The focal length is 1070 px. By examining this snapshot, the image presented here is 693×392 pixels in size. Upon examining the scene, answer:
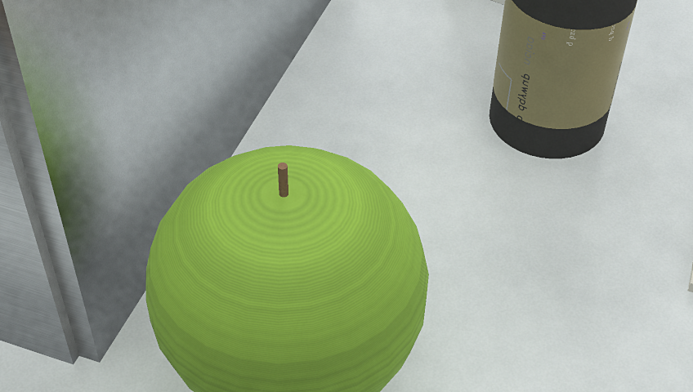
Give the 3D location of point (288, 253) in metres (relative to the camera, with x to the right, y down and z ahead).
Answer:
(-0.015, 0.014, 0.268)

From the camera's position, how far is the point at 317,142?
0.40 metres

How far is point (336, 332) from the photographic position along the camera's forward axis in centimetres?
26.9

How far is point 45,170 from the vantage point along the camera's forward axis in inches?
10.60

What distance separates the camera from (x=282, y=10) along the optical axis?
0.40m

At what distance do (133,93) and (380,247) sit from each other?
0.280 feet

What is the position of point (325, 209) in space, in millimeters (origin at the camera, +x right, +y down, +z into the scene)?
(-5, 3, 276)

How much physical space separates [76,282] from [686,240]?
0.20 m

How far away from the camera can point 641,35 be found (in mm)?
445

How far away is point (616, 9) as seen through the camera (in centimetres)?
34.8

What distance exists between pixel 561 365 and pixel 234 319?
0.12 m

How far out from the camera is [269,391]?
27.4 centimetres

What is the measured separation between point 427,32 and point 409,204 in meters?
0.10

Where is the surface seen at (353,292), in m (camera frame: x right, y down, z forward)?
(0.002, 0.024, 0.270)

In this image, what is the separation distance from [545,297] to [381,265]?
9.3 cm

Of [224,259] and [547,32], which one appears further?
[547,32]

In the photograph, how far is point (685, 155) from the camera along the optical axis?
396 mm

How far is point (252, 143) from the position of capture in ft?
1.30

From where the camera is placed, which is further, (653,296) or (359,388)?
(653,296)

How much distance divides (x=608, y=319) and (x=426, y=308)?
0.190 ft
